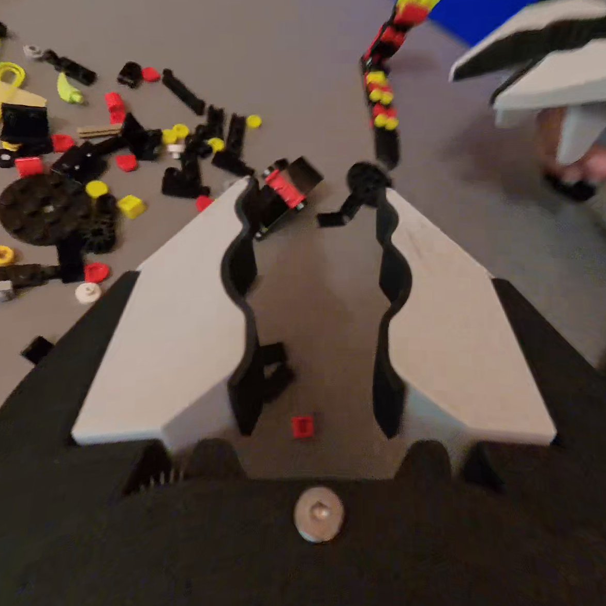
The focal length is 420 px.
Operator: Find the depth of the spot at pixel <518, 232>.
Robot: The distance between the lens and the spot at pixel <518, 232> is 29 centimetres.
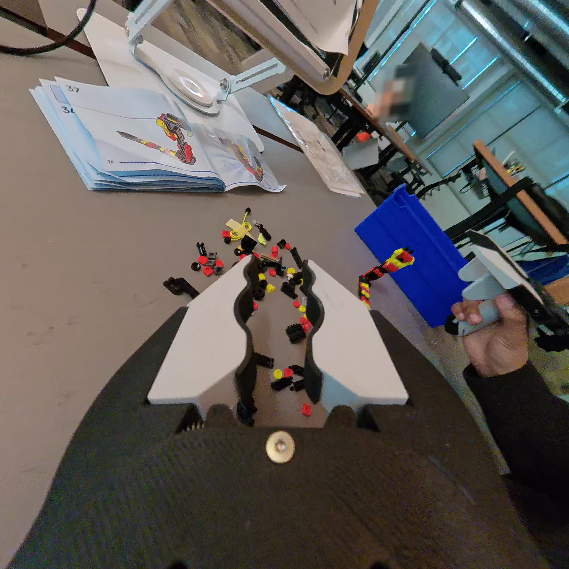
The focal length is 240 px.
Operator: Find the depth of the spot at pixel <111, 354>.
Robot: The distance between the lens and the spot at pixel <111, 354> is 14 centimetres.
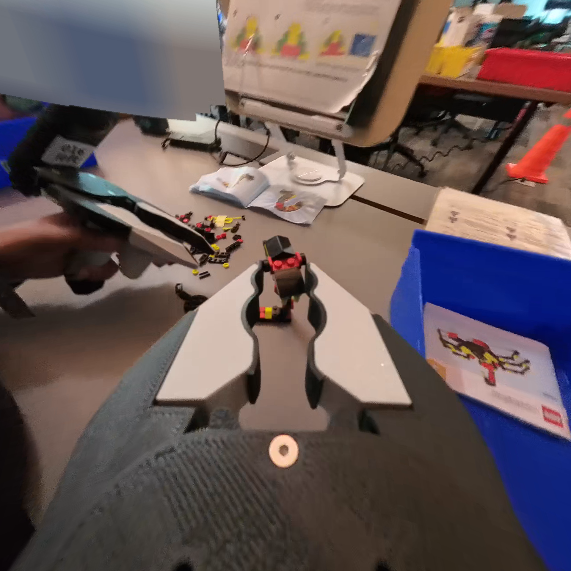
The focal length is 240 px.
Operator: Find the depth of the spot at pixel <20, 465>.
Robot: The distance between the lens and the spot at pixel <20, 465> is 19 centimetres.
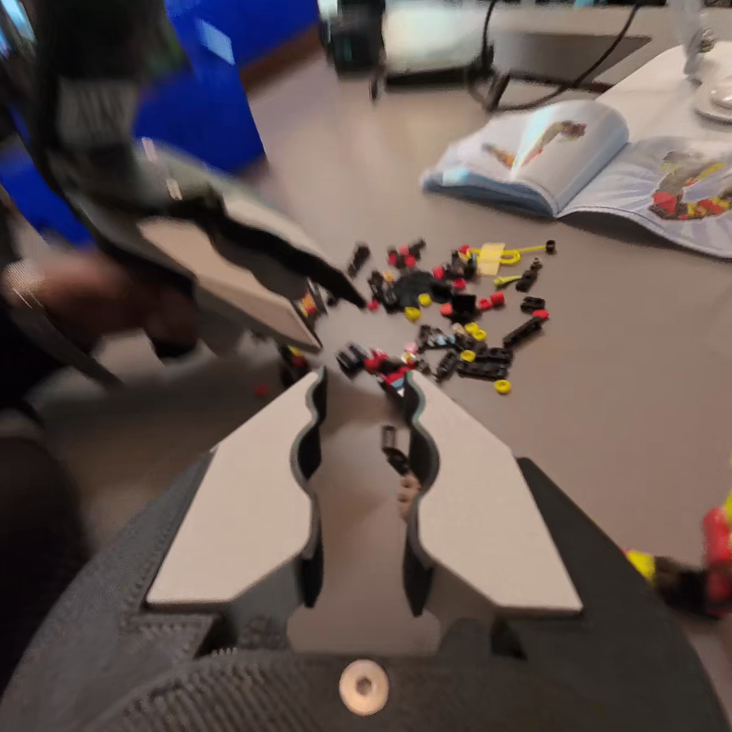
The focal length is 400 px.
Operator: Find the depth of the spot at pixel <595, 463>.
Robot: The distance between the lens and the spot at pixel <595, 463> is 19 centimetres.
